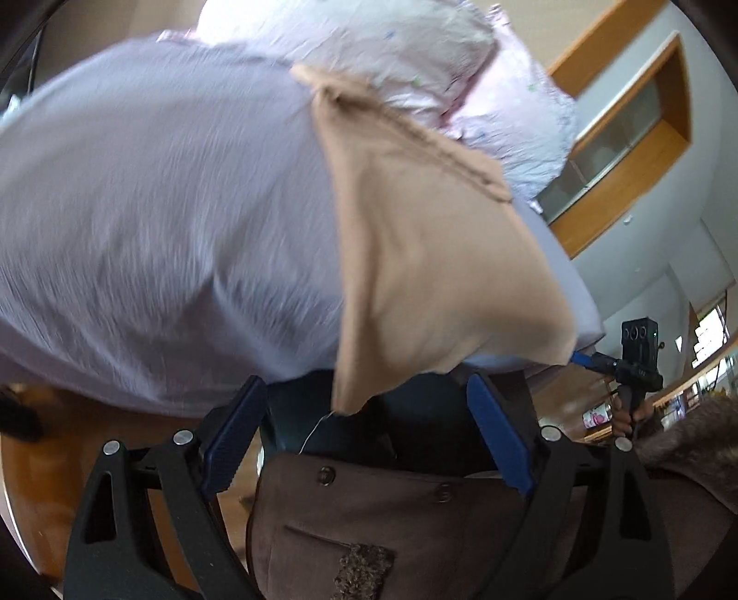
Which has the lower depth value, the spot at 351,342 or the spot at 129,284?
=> the spot at 129,284
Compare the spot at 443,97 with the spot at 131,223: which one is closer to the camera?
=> the spot at 131,223
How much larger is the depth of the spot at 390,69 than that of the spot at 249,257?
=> 25cm
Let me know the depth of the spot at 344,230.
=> 17cm
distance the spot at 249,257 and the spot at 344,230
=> 6cm
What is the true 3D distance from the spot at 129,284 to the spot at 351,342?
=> 11cm
